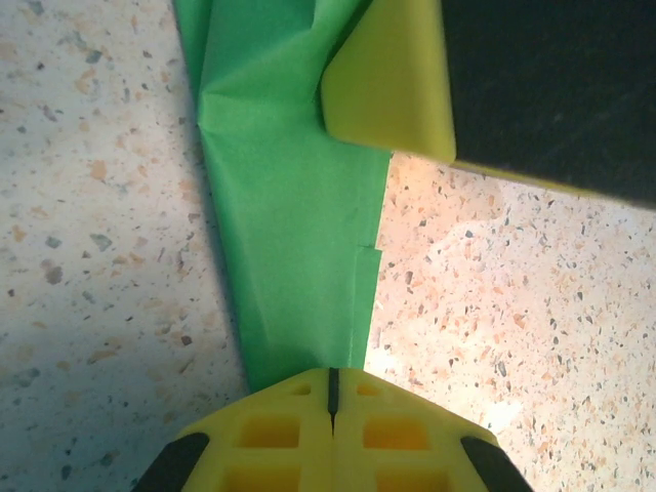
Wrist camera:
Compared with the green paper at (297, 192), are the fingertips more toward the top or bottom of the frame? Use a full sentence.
The fingertips are nearer the bottom of the frame than the green paper at (297, 192).
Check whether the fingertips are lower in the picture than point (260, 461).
No.
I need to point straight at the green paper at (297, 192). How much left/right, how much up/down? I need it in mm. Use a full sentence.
To line the gripper up with the green paper, it should move 8 mm left and 43 mm up.
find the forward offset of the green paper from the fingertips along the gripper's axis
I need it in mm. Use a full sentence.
Only counting the approach direction, the green paper is forward of the fingertip plane by 16 mm.
